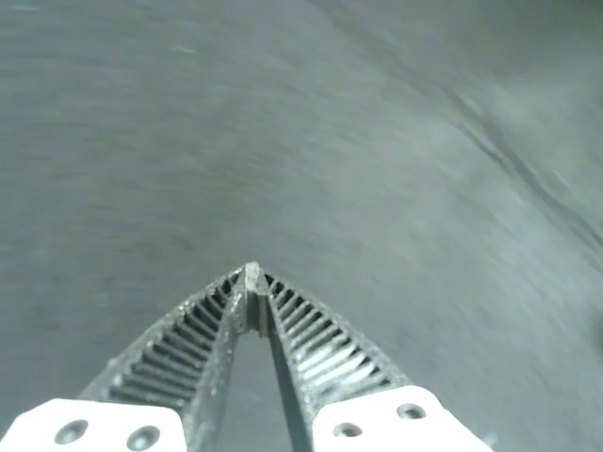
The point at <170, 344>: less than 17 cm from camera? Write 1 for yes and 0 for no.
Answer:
1
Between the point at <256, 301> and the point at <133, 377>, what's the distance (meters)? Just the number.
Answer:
0.045
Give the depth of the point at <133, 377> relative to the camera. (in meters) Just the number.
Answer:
0.084
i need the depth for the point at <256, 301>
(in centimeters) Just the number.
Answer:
12.3
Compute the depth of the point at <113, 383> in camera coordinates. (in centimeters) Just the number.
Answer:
8.2
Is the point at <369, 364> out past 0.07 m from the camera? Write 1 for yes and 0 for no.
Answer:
1
